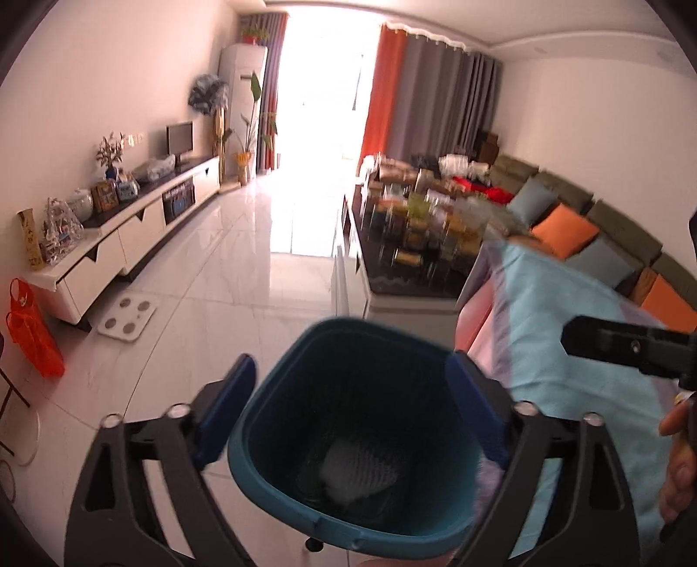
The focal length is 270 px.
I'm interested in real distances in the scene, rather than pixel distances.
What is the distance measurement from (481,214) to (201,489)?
44.96 inches

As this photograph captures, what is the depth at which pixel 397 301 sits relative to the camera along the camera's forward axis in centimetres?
73.1

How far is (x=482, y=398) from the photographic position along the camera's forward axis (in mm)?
72

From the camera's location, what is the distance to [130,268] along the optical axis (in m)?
1.158

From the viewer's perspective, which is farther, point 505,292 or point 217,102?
point 217,102

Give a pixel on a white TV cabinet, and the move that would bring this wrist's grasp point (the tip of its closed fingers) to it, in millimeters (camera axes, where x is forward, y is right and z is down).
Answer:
(126, 244), offset (973, -1270, -255)

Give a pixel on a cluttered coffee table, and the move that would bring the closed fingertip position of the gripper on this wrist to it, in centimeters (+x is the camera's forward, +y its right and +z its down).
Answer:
(417, 244), offset (85.2, 25.1, -18.2)

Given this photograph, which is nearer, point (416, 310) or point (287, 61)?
point (416, 310)

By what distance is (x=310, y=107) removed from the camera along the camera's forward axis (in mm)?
3025

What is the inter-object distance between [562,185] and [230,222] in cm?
282.6

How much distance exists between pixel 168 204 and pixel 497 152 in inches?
143.95

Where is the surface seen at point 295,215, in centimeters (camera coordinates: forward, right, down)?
(221.6, -48.1, -57.9)

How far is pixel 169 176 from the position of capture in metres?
1.539

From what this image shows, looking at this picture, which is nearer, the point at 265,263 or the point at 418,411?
the point at 418,411

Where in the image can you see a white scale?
[126, 315]

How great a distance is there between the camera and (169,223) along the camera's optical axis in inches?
61.14

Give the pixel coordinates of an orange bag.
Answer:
(32, 336)

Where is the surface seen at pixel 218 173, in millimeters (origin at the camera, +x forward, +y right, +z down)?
(2326, -1358, -1115)

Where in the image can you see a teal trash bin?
(348,441)

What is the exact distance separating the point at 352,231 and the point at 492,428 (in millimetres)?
1149

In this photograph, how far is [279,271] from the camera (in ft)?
4.899

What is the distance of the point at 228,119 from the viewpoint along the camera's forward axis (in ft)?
7.714
